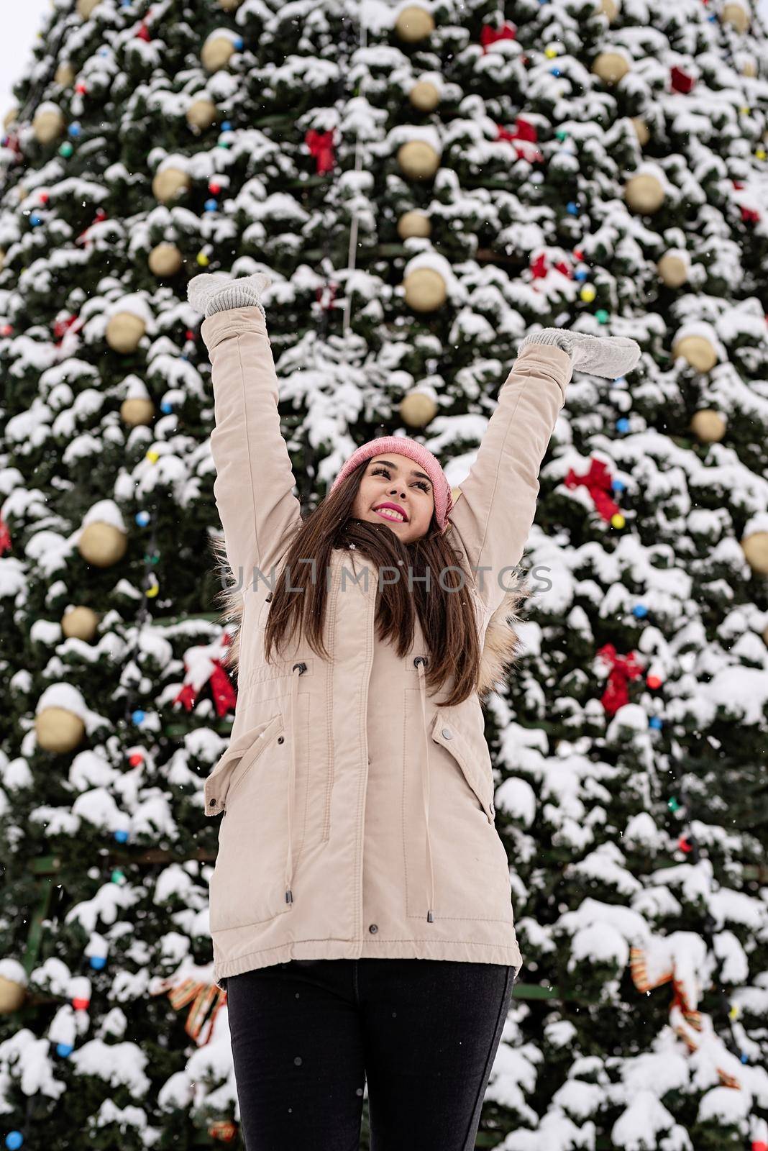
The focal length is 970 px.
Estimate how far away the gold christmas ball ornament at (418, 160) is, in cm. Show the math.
Endpoints: (397, 160), (440, 160)
Real span ≈ 16.1 cm
Apparent span = 440 - 397 = 43 px
Depth = focal length × real span / apparent span = 970 × 16.1 / 43 = 363.2 cm
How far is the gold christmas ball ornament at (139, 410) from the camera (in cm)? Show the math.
Endpoints: (120, 411), (155, 411)
Real span ≈ 12.6 cm
Apparent span = 155 - 120 = 35 px
Depth = focal length × real span / apparent span = 970 × 12.6 / 35 = 349.2 cm
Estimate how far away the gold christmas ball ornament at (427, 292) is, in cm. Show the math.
Endpoints: (425, 267), (425, 313)
Real span ≈ 16.4 cm
Apparent span = 313 - 267 = 46 px
Depth = focal length × real span / apparent span = 970 × 16.4 / 46 = 345.8 cm
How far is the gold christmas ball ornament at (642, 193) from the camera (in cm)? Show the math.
Endpoints: (645, 172), (645, 214)
Real span ≈ 16.7 cm
Apparent span = 214 - 172 = 42 px
Depth = focal length × real span / apparent span = 970 × 16.7 / 42 = 385.7 cm
